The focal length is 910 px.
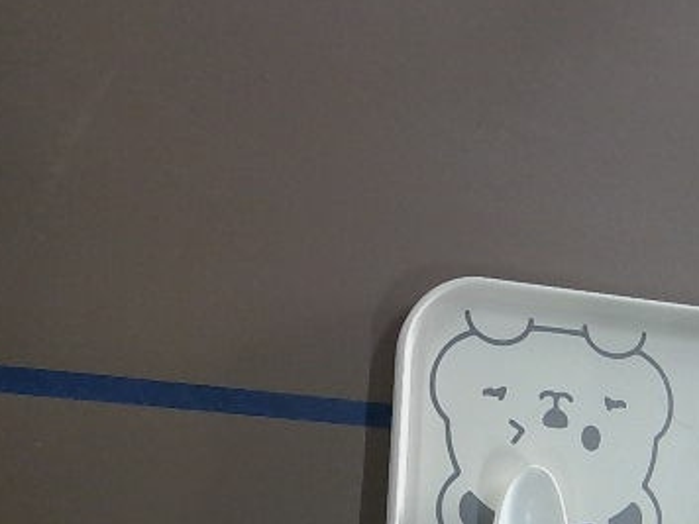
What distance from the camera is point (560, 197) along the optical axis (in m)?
0.399

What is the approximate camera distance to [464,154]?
0.390 metres

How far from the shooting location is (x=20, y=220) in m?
0.334

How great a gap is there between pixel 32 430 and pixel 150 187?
9.9 cm

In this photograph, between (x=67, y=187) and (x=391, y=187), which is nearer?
(x=67, y=187)

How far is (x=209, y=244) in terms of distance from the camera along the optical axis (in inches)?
13.82

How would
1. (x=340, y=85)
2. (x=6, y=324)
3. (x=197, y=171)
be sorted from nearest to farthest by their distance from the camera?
(x=6, y=324) < (x=197, y=171) < (x=340, y=85)

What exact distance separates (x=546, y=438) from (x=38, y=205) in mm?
218

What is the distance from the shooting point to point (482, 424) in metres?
0.364

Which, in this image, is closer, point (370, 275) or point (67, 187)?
point (67, 187)

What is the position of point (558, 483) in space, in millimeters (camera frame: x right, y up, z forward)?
(86, -91, 368)

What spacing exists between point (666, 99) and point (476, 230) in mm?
120

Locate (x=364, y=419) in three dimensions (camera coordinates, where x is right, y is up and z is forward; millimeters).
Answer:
(6, -61, 353)

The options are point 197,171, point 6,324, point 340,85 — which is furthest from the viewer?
point 340,85

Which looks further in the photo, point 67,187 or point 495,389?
point 495,389

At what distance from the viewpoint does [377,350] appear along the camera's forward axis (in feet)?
1.182

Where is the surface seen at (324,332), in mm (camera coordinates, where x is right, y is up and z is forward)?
(-10, -28, 356)

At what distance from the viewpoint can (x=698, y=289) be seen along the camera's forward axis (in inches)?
16.08

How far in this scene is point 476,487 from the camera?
1.172 feet

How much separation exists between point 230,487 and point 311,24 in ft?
0.623

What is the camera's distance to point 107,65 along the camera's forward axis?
0.355 metres

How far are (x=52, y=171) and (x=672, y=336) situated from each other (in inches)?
10.47

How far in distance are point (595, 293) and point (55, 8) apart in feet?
0.810
